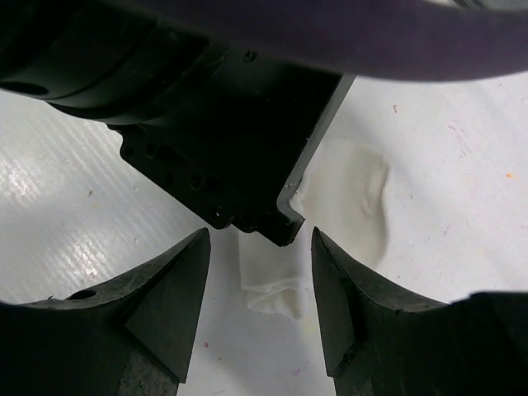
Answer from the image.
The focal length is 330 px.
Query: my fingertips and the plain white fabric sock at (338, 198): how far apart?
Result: 85 mm
